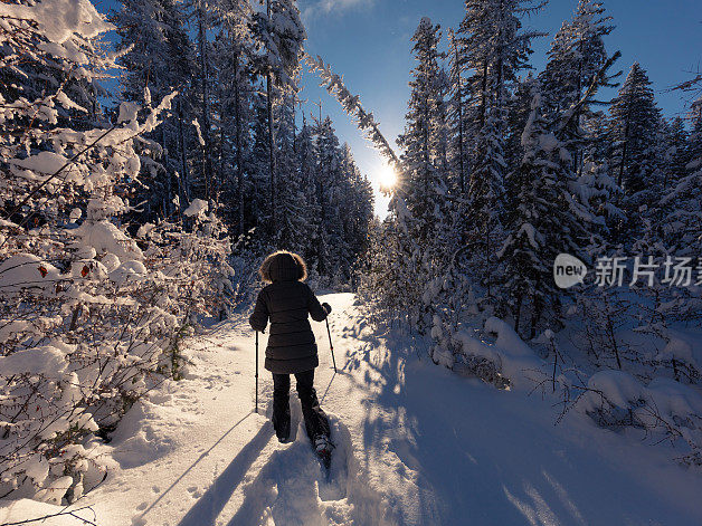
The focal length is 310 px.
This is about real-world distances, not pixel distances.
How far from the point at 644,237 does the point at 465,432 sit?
5174 mm

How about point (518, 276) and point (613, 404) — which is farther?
point (518, 276)

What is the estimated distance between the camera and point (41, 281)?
1969 millimetres

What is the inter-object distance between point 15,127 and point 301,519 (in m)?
3.49

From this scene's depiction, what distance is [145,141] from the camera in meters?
2.64

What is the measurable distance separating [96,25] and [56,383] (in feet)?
8.75

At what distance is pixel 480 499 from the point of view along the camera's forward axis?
2440mm

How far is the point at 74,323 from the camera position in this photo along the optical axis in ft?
10.2

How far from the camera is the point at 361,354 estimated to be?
21.0 ft

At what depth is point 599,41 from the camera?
20926mm

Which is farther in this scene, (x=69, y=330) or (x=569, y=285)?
(x=569, y=285)

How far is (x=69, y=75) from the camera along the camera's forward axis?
231cm

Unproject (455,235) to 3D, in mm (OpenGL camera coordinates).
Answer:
(2444, 628, -7226)

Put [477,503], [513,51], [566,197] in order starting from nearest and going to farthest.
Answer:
[477,503] → [566,197] → [513,51]

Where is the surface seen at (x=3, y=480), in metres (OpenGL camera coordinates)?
(-2.32, -1.47, -2.07)

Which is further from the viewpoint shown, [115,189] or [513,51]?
[513,51]

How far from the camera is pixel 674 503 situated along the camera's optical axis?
2362 millimetres

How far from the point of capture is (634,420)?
3.13m

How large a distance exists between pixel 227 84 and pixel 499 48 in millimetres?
16320

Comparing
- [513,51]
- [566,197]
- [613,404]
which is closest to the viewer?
[613,404]

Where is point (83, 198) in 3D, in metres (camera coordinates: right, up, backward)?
(-2.46, 0.59, -2.91)

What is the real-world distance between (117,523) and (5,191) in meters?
2.52

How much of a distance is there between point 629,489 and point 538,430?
2.91ft
